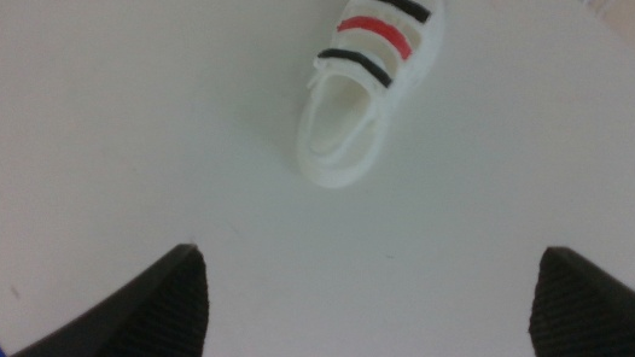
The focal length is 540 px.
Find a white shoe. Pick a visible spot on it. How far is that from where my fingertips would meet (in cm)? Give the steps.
Where the fingertips would meet: pixel (364, 289), depth: about 11.9 cm
White shoe: pixel (368, 75), depth: about 26.1 cm
Forward = object depth - fingertip depth = 26.1 - 11.9 = 14.2 cm
Right of the fingertips: about 1.1 cm
Down from the fingertips: about -6.4 cm
Total distance = sqrt(forward^2 + right^2 + down^2) = sqrt(14.2^2 + 1.1^2 + (-6.4)^2) = 15.6 cm
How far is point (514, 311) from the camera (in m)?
0.286
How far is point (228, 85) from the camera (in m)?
0.337
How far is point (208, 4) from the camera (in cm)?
34.7
